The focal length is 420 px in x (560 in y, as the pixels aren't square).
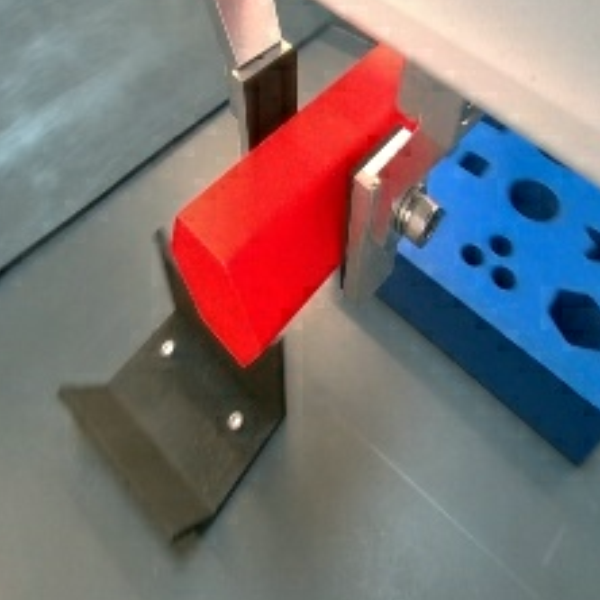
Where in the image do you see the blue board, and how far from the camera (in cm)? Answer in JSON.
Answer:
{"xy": [512, 277], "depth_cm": 32.3}

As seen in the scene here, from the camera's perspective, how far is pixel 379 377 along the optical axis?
0.335 m

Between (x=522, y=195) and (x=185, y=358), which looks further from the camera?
(x=522, y=195)

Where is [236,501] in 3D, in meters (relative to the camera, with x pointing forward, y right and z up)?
(0.287, -0.044, -0.104)

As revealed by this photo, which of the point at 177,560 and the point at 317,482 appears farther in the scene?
the point at 317,482

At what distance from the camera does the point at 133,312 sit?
14.39 inches

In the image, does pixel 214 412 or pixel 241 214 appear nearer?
pixel 241 214

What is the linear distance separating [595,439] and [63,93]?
0.509 metres

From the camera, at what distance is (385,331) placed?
0.357m

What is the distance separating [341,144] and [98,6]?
1.427 feet

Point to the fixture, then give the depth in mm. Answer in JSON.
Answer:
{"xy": [190, 409], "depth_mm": 312}

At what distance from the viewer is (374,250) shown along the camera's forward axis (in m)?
0.131

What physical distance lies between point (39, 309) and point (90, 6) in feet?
0.821

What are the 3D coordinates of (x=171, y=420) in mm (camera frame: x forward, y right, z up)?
(308, -95, -67)

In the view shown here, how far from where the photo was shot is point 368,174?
4.60 inches

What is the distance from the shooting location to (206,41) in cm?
51.1

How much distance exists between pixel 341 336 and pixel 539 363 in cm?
14.5

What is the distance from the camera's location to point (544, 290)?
31.3 cm

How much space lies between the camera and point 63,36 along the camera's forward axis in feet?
1.394
